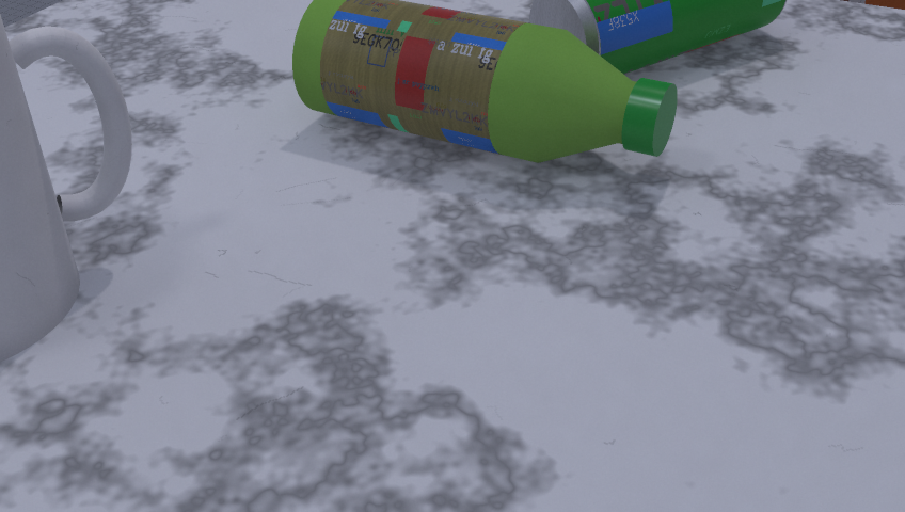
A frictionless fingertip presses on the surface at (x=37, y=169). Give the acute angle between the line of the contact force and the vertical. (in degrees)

90

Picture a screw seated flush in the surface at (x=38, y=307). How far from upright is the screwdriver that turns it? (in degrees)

90

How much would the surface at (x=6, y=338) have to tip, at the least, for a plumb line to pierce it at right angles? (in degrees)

90

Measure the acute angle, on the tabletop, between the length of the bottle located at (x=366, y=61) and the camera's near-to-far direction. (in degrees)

61

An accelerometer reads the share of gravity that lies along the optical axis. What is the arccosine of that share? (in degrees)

54

